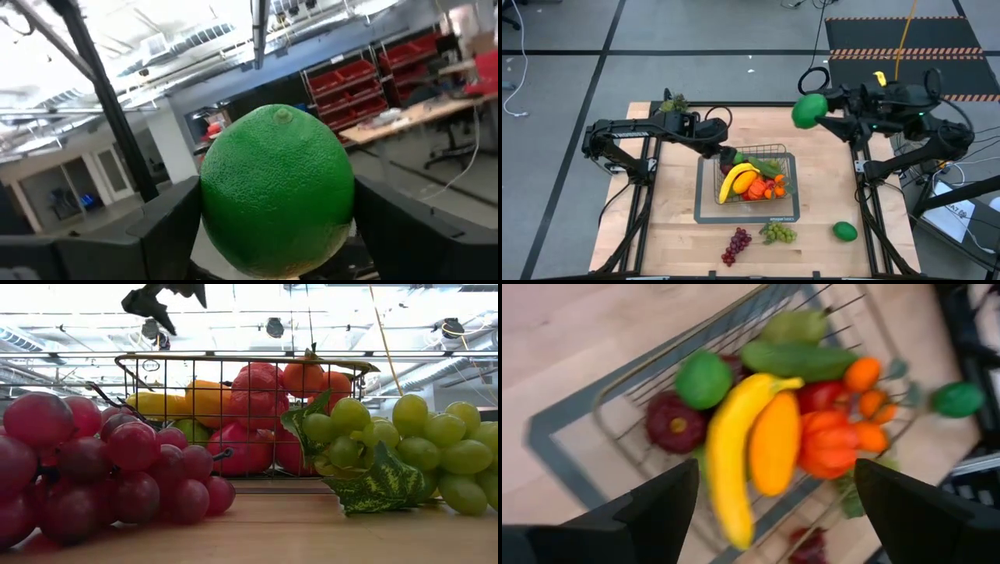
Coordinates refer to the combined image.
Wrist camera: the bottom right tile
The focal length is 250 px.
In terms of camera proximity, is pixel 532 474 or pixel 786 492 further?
pixel 786 492

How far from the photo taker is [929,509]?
65mm

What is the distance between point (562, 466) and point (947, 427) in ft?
2.192

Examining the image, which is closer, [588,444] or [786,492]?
[588,444]

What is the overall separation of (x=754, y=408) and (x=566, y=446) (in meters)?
0.214

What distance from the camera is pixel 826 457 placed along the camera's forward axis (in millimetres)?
256

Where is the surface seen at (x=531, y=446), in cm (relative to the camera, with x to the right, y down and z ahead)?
(-23.3, 2.2, 26.3)

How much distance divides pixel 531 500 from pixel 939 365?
686 mm

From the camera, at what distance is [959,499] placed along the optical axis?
0.221 feet

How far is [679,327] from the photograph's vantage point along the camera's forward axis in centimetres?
31.1

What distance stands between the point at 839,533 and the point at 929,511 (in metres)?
0.412

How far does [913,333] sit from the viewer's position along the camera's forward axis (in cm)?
46.9

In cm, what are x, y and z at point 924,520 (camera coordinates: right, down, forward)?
(4.6, 2.5, 6.7)

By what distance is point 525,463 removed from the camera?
0.262 m

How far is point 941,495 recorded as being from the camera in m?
0.070

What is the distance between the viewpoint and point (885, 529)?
0.276 feet

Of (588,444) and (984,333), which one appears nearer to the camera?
(588,444)
